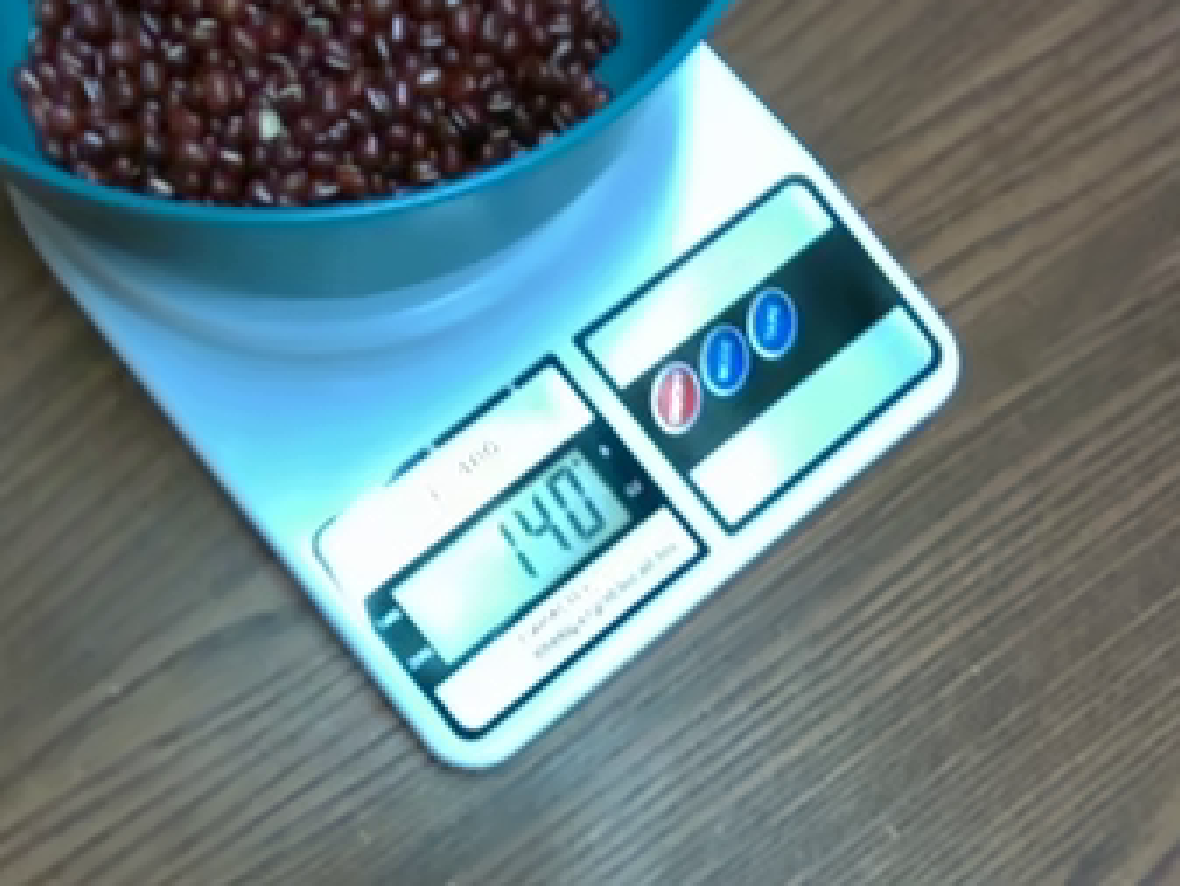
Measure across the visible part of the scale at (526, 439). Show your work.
True size ~ 15.2 cm
Edges: (235, 504), (755, 94)
Apparent size = sqrt((755 - 235)**2 + (504 - 94)**2) = 662 px
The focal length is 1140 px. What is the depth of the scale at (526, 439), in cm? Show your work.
Depth = focal length * true size / apparent size = 1140 * 15.2 / 662 = 26.2 cm
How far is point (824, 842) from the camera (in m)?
0.252
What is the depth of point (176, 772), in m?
0.252
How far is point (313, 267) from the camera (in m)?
0.197
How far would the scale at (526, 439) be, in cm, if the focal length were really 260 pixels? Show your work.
Depth = focal length * true size / apparent size = 260 * 15.2 / 662 = 6.0 cm
